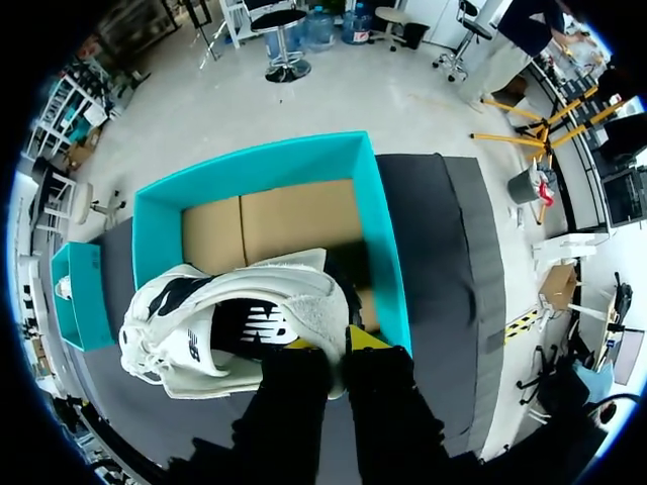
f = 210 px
Give the depth of the surface at 168,267 relative to the camera. Use centimetres. Roughly is fine. Format: JSON
Answer:
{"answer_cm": 29}
quick q: the surface at 290,132 under 160 cm from the cam? Format: JSON
Answer:
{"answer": true}
Along the viewing direction, how far away is the surface at 285,175? Use centimetres. Roughly is fine. Format: JSON
Answer:
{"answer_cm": 32}
Checking: how far is the surface at 516,243 from my camera right now? Use centimetres. Roughly is fine. Format: JSON
Answer:
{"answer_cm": 119}
